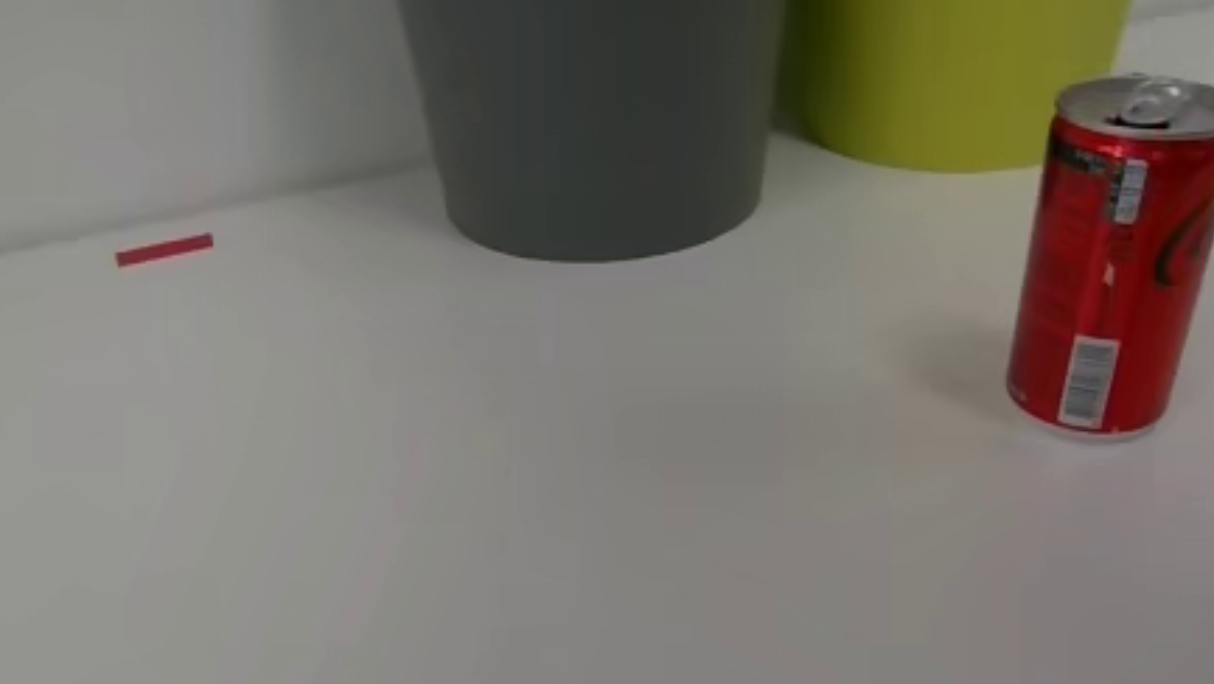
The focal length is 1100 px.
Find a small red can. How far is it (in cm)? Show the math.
Position in the image: (1125, 253)
Edge pixels: (1079, 431), (1158, 76)
Apparent size = sqrt((1158 - 1079)**2 + (431 - 76)**2) = 364 px
Physical size ~ 11.0 cm
Distance from the camera = focal length * physical size / apparent size = 1100 * 11.0 / 364 = 33.2 cm
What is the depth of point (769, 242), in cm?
50.2
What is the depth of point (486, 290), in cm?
47.8
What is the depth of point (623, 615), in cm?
29.8
